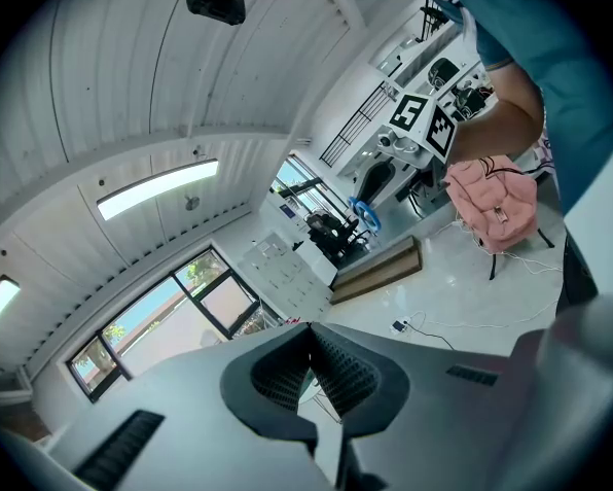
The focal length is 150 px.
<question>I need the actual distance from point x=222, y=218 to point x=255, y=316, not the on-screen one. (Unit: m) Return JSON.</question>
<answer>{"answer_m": 2.39}</answer>
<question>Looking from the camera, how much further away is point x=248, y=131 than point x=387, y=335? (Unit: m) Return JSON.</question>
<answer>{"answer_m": 0.28}</answer>
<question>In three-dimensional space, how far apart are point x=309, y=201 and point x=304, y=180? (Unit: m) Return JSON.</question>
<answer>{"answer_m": 1.64}</answer>
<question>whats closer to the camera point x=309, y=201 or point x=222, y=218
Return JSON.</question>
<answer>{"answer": "point x=222, y=218"}</answer>
